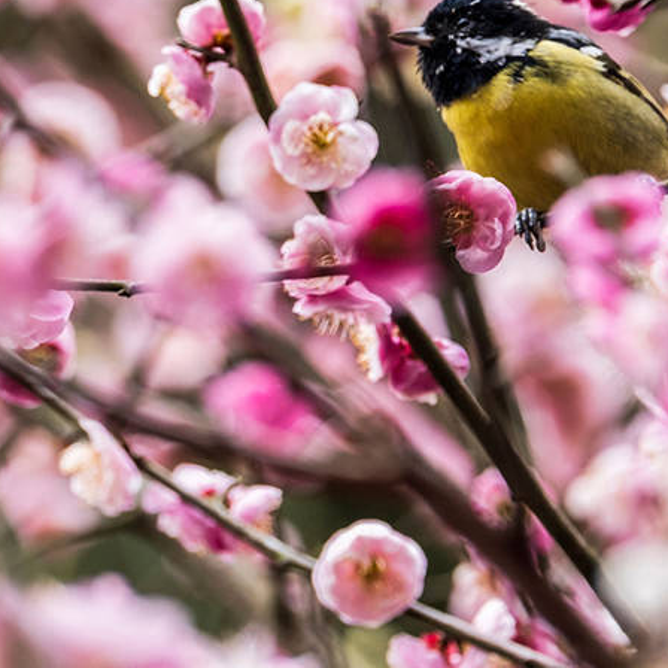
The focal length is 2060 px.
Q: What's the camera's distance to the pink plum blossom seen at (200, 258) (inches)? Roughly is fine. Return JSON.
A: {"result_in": 14}
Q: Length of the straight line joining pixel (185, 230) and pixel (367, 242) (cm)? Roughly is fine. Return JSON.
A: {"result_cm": 3}
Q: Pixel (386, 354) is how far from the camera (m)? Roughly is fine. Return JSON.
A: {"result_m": 0.41}
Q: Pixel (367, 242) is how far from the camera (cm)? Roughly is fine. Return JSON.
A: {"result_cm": 36}
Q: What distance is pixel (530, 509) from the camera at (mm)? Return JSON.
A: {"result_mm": 390}
